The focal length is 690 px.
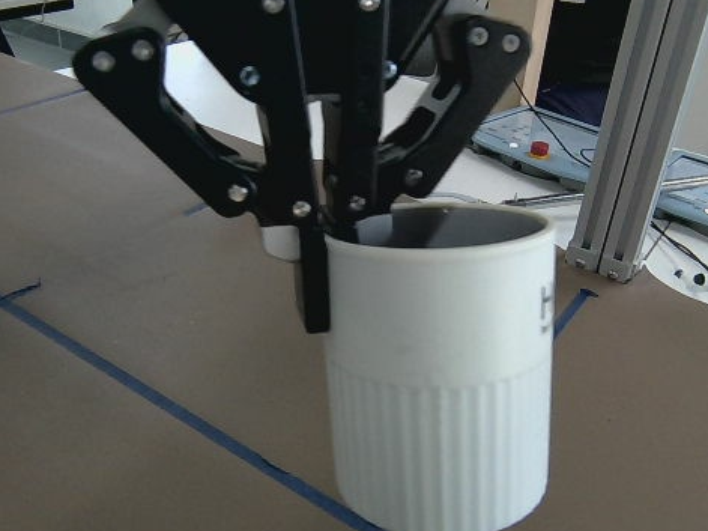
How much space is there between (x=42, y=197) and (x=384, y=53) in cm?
66.7

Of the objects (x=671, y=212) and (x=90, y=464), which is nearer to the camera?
(x=90, y=464)

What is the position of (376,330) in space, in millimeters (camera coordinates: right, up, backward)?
(7, -20, -211)

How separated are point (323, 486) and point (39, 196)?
50.1cm

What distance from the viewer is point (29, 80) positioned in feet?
3.55

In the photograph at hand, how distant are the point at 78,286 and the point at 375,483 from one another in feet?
1.55

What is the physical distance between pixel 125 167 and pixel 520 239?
71.8 cm

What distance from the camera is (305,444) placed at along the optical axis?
47.9 cm

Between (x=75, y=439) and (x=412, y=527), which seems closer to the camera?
(x=412, y=527)

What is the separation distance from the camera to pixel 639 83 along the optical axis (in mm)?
574

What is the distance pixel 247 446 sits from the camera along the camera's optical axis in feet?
1.56

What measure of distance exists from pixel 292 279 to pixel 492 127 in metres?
0.68

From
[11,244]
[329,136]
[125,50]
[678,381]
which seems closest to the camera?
[125,50]

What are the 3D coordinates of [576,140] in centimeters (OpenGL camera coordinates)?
(37.9, 21.2, -116.7)

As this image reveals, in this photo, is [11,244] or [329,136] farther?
[11,244]

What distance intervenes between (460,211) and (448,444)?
0.08 m

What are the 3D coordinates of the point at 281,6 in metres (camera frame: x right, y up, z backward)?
(-0.019, 0.069, -0.185)

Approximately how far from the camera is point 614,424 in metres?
0.51

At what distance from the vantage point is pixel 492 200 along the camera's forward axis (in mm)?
1058

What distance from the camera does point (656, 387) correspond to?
54.3cm

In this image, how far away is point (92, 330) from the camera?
574 mm

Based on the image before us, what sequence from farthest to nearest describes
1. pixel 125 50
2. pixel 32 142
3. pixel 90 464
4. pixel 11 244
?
pixel 32 142, pixel 11 244, pixel 90 464, pixel 125 50

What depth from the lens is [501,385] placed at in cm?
21.2
